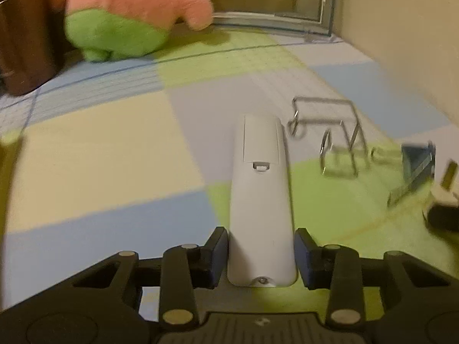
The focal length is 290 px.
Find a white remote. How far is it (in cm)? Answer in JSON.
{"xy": [260, 260], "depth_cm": 14.3}
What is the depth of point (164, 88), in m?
0.29
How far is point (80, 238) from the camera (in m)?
0.16
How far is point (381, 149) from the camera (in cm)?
24.1
